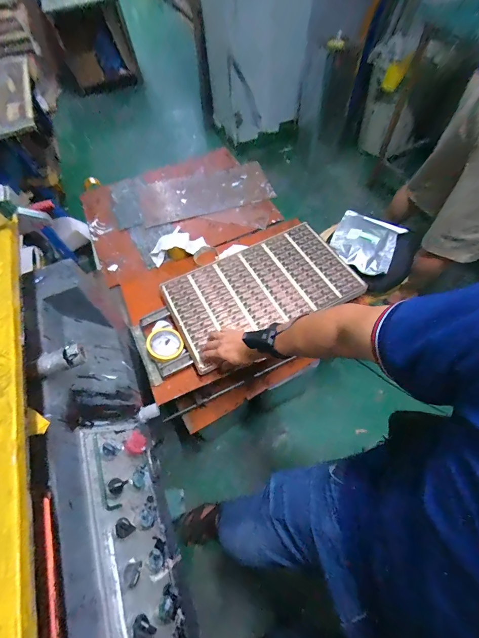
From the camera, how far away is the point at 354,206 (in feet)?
8.092

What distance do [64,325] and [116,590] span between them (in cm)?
44.4

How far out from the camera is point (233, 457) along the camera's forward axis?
1251mm

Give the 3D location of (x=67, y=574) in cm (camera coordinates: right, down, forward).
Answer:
(-20.1, 30.0, 33.7)

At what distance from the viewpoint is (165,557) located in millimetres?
467

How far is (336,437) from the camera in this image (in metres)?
1.236

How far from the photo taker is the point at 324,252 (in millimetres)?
891

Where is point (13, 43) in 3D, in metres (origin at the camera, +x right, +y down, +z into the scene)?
(-1.109, -1.358, 1.413)

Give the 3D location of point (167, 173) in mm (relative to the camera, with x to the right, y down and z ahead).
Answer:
(-306, -625, 1229)

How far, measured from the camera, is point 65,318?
0.586 meters

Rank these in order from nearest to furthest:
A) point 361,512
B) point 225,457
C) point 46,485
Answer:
point 46,485 → point 361,512 → point 225,457

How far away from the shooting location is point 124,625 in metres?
0.371

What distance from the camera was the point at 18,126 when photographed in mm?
971

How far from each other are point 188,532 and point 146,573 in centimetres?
74.6

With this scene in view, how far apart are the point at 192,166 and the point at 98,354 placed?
94.0 centimetres

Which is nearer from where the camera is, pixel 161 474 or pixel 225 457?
pixel 161 474

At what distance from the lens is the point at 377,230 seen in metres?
0.968

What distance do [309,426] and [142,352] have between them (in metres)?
0.838

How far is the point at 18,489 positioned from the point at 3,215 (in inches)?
13.61

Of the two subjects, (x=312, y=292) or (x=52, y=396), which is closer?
(x=52, y=396)

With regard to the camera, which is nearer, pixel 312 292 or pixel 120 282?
pixel 312 292

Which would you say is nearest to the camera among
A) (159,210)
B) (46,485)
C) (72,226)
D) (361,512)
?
(46,485)

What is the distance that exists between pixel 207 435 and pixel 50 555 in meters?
0.973
